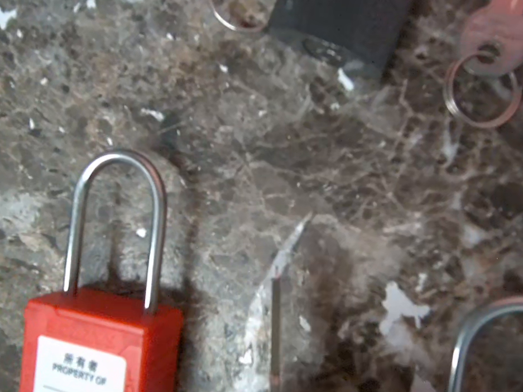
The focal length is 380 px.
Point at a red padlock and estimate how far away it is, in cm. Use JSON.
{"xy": [101, 342], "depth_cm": 9.8}
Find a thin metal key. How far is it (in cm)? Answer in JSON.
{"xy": [499, 32], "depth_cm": 9.1}
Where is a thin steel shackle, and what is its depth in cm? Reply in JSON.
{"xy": [130, 158], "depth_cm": 10.7}
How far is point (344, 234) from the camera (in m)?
0.102
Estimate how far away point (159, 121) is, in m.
0.115
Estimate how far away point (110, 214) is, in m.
0.119
